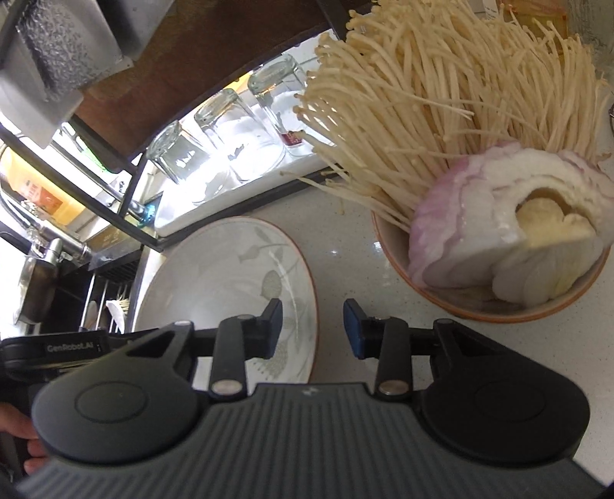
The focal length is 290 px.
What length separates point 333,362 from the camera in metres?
0.164

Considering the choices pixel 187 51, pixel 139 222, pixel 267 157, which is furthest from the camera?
pixel 139 222

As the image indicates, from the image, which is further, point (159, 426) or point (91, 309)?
point (91, 309)

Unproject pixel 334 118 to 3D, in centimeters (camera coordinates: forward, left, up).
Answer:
(11.7, -1.0, 5.2)

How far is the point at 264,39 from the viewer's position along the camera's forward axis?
7.78 inches

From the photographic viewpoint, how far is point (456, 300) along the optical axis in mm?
91

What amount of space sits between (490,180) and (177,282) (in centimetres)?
21.8

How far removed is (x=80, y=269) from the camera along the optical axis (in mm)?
481

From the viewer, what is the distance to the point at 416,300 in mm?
160

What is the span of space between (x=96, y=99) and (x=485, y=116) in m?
0.343

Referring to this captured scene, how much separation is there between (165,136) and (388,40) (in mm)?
259

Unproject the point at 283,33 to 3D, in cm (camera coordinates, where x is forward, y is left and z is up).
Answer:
(19.3, 2.4, 17.2)

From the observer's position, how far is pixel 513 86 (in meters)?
0.083

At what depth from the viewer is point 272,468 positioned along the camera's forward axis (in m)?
0.034

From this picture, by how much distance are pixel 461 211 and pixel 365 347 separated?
0.178 feet

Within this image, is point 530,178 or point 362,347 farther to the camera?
point 362,347

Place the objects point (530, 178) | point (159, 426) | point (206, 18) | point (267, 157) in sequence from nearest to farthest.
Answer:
point (159, 426)
point (530, 178)
point (206, 18)
point (267, 157)

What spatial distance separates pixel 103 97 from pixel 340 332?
323 millimetres

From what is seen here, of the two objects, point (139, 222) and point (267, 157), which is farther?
point (139, 222)

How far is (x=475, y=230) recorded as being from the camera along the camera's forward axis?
68 millimetres

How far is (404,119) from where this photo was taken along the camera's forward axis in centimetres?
10.0

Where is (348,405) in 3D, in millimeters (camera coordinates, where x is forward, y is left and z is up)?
(51, -7, -34)

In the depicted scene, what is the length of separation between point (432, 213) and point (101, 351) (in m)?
0.214
